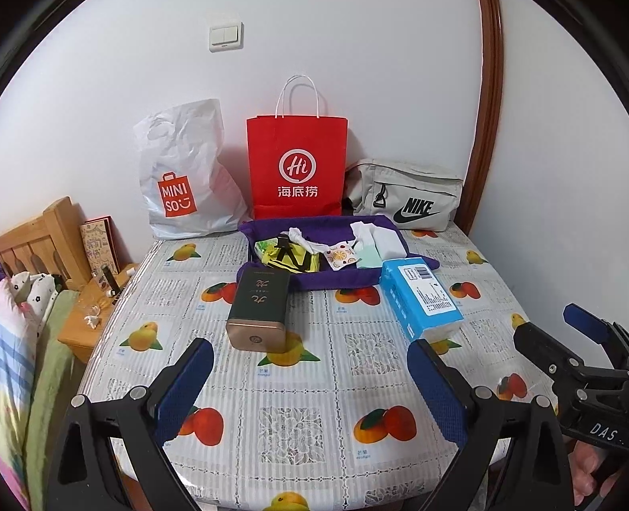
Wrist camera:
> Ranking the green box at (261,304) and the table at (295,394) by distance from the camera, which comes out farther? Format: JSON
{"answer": "green box"}
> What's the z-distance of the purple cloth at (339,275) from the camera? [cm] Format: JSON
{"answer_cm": 43.2}
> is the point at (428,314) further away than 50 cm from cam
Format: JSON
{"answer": false}
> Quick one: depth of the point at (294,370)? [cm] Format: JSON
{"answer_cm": 31.3}
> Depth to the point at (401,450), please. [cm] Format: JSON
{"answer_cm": 21.7}
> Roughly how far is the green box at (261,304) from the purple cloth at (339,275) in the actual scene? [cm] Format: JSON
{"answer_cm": 16.0}
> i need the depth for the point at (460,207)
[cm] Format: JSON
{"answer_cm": 79.2}
